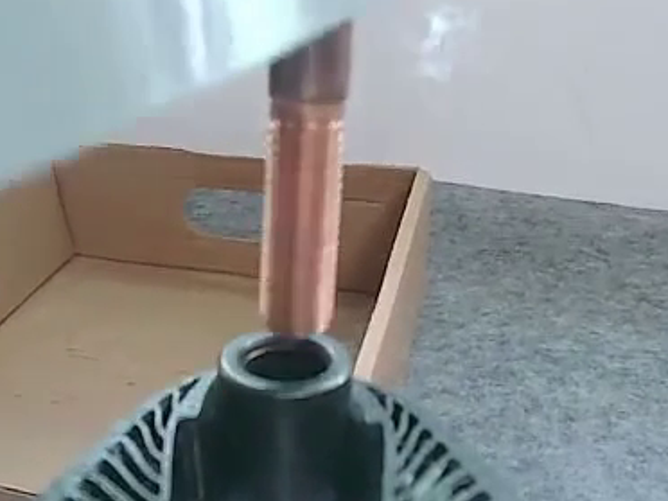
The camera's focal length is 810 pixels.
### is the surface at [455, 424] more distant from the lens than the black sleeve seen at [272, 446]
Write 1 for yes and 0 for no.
1

